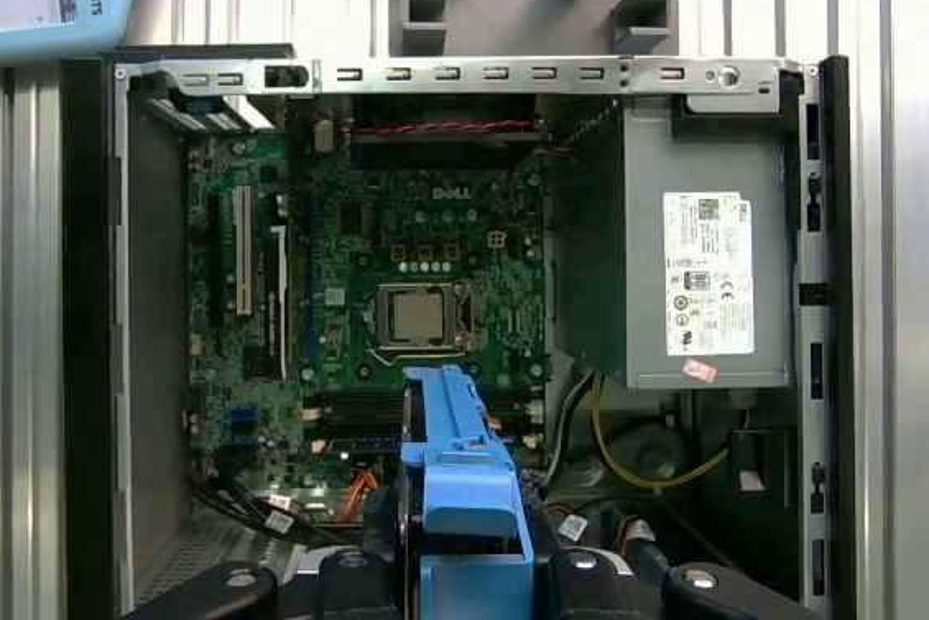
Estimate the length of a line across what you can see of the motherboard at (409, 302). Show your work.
True size ≈ 24.3 cm
Endpoints: (189, 302), (545, 302)
Apparent size = 545 - 189 = 356 px
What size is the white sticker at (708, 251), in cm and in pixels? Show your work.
True size ≈ 7.7 cm
Endpoints: (707, 193), (711, 355)
Apparent size = sqrt((711 - 707)^2 + (355 - 193)^2) = 162 px
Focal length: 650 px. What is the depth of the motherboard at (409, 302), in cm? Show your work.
Distance from the camera = focal length * true size / apparent size = 650 * 24.3 / 356 = 44.4 cm
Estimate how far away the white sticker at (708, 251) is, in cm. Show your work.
Distance from the camera = focal length * true size / apparent size = 650 * 7.7 / 162 = 30.9 cm
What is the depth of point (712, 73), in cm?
29.8
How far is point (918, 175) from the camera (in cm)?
47.4
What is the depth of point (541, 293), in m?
0.450
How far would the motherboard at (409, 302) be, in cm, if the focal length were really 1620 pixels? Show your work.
Distance from the camera = focal length * true size / apparent size = 1620 * 24.3 / 356 = 110.6 cm
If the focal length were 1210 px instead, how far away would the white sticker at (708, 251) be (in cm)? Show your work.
Distance from the camera = focal length * true size / apparent size = 1210 * 7.7 / 162 = 57.5 cm
